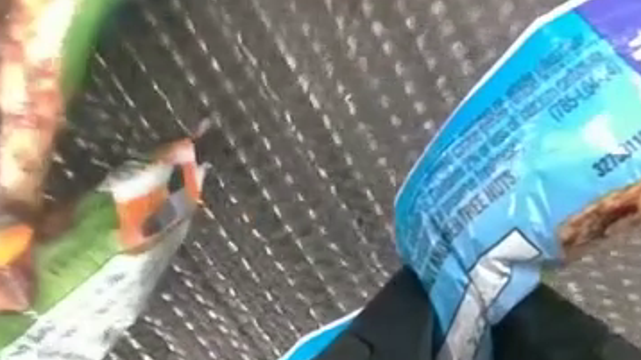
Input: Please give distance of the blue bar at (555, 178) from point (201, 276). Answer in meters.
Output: 0.106
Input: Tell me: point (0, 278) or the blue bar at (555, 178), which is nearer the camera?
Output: blue bar at (555, 178)
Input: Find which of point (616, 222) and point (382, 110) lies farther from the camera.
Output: point (382, 110)
